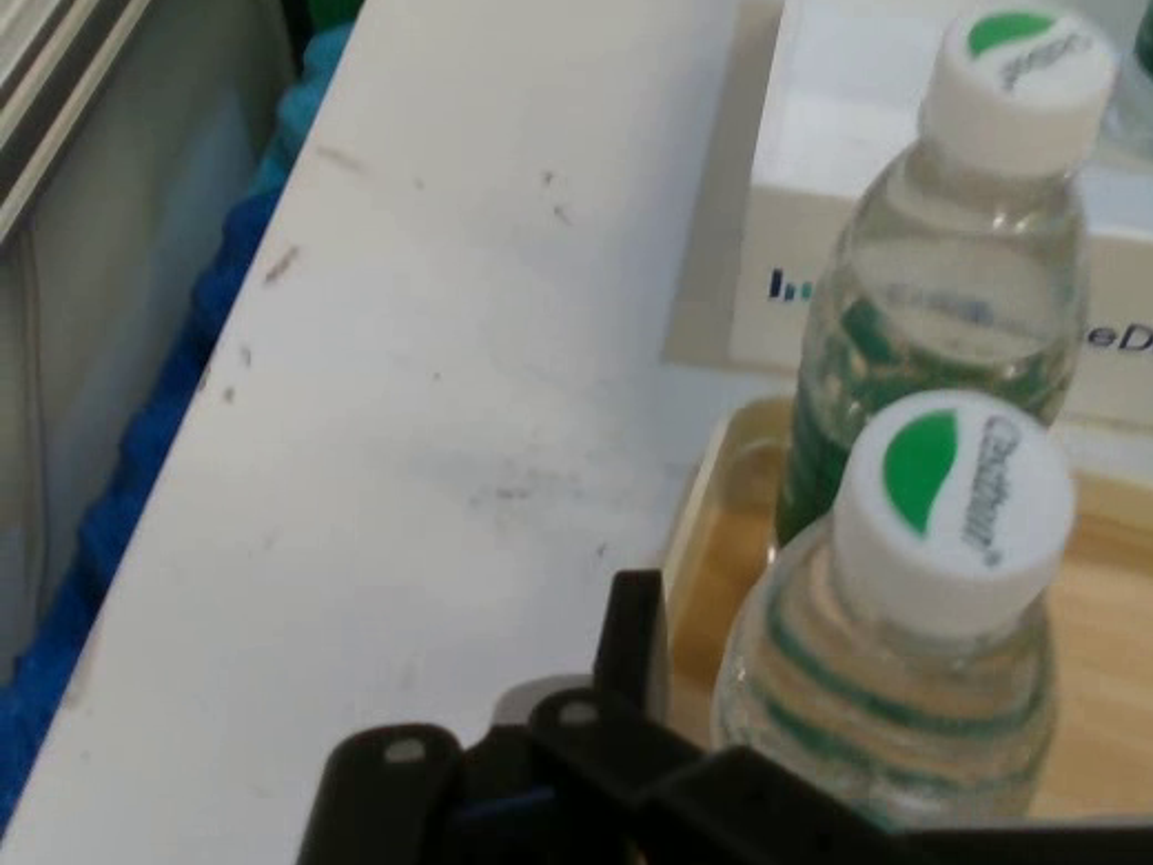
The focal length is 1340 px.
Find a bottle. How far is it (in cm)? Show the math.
Pixel: (890, 659)
Edges: (778, 558), (1049, 648)
Size in the image = √((1049 − 778)² + (648 − 558)²) = 286 px
Actual size ≈ 4.6 cm
Distance = focal length × actual size ÷ size in the image = 1340 × 4.6 ÷ 286 = 21.6 cm
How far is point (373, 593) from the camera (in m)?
0.388
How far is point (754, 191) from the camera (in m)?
0.387
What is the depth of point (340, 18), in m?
0.930
